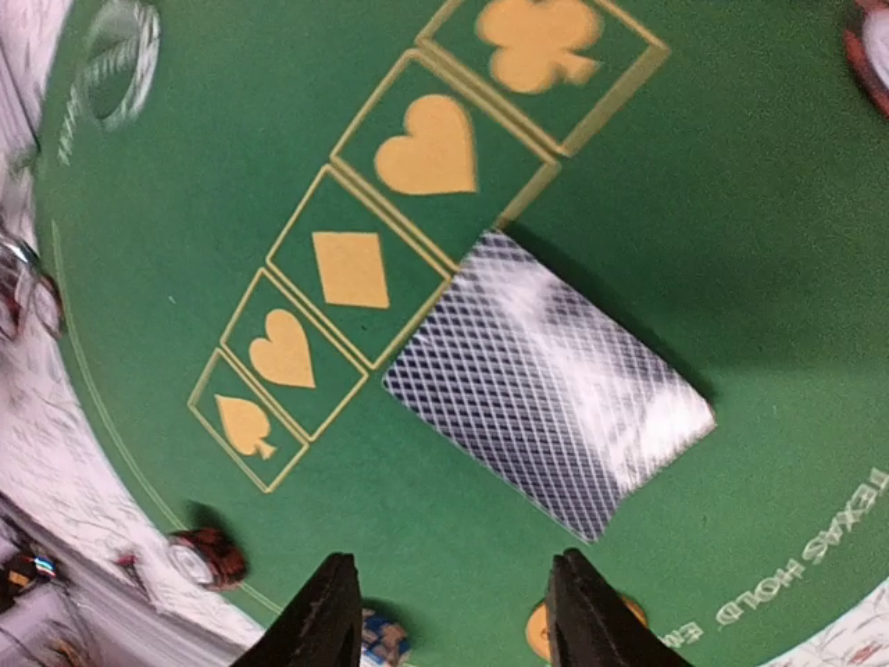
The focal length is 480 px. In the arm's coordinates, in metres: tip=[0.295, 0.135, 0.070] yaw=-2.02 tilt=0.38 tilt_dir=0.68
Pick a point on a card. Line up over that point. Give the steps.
Card: at (520, 371)
Spot straight below the gripper: (513, 447)
Offset right in the picture ≈ 0.002 m
Offset up in the picture ≈ 0.026 m
Picture right, in the arm's axes = (cos(yaw), sin(yaw)) = (cos(-2.02), sin(-2.02)) = (-0.434, -0.901)
Picture up, in the arm's axes = (-sin(yaw), cos(yaw)) = (0.901, -0.434)
Move = offset right · picture right + offset up · picture up = 0.002 · (-0.434, -0.901) + 0.026 · (0.901, -0.434) = (0.023, -0.013) m
Goal = tip + move = (0.295, 0.135) + (0.023, -0.013) = (0.318, 0.122) m
Distance to move = √(0.023² + (-0.013)²) = 0.026 m
Lined up already (within 0.02 m)? 0.026 ≥ 0.02, so no
